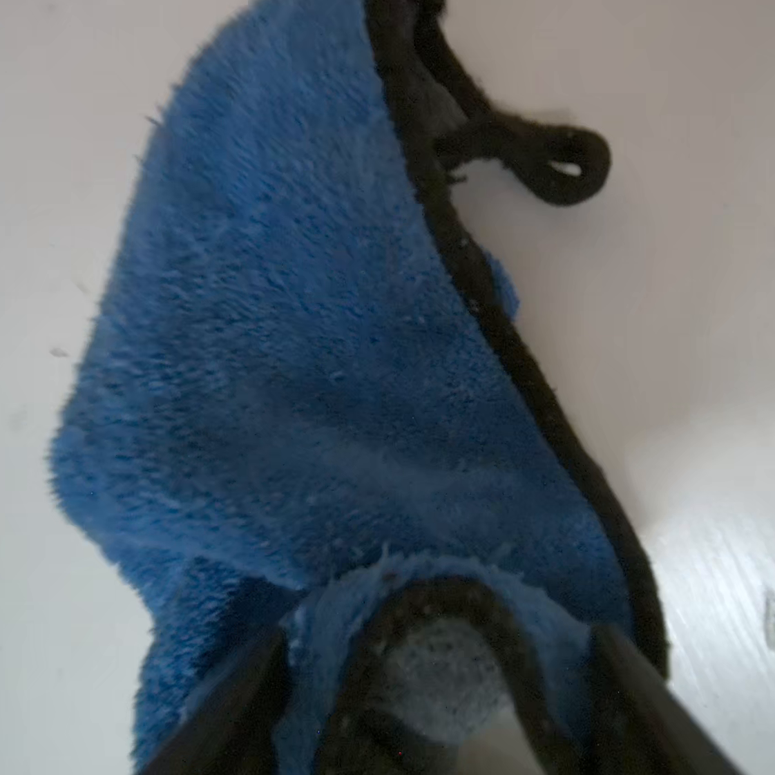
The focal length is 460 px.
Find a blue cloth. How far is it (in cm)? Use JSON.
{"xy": [298, 421], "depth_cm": 10.7}
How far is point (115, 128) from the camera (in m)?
0.156
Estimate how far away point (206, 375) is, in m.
0.103
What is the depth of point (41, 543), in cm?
18.7
